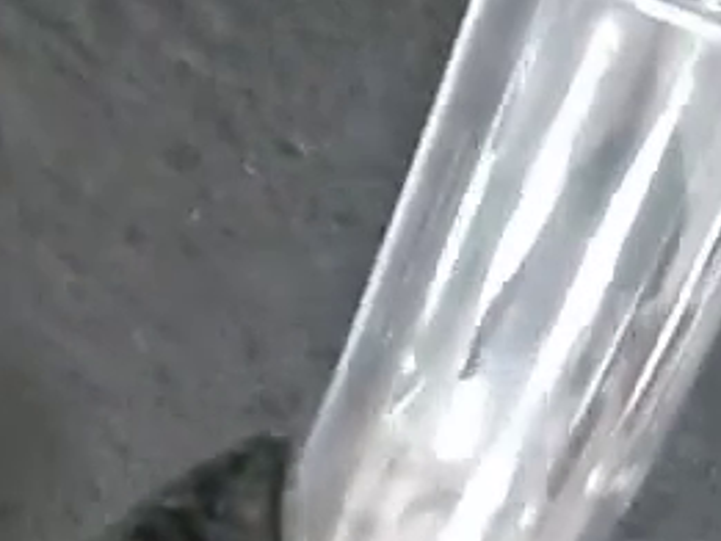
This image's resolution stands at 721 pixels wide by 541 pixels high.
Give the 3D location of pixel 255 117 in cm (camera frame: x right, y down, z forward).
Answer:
(-1.4, -2.1, 17.5)

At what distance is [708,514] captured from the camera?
0.188 meters

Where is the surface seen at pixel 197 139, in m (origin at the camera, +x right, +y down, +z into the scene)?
(-0.023, -0.018, 0.177)

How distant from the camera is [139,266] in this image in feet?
0.613

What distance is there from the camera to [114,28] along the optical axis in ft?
0.567

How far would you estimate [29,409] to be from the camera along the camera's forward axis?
0.199 meters

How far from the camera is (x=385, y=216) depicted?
0.178 m

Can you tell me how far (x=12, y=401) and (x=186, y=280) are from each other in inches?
1.45

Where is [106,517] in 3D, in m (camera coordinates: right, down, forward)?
(-0.041, 0.040, 0.206)

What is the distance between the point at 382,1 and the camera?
16.6 centimetres

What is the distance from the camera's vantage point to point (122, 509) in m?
0.204

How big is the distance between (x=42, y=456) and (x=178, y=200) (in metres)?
0.051

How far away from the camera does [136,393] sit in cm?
19.6

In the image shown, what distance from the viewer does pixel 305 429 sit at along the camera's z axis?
0.635 ft
